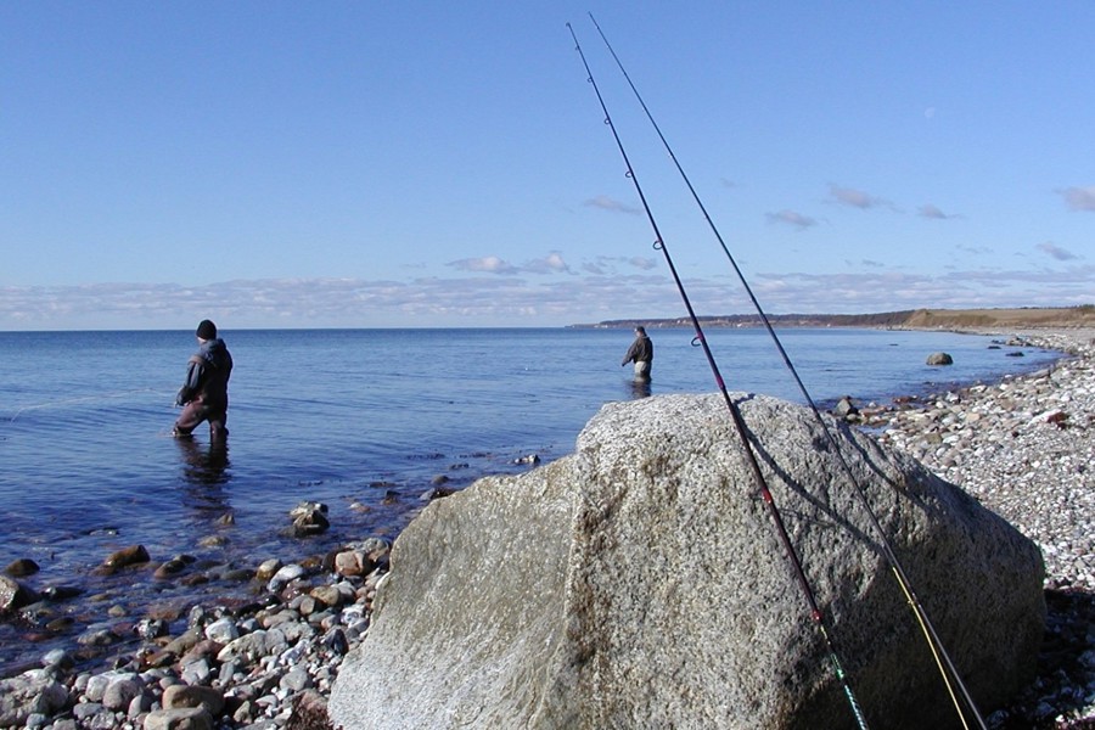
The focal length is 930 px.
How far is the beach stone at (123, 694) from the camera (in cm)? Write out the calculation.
Edge pixels: (103, 691), (143, 691)
True size ~ 31.3 cm
Apparent size = 143 - 103 = 40 px
Distance = focal length * true size / apparent size = 930 * 31.3 / 40 = 727.7 cm
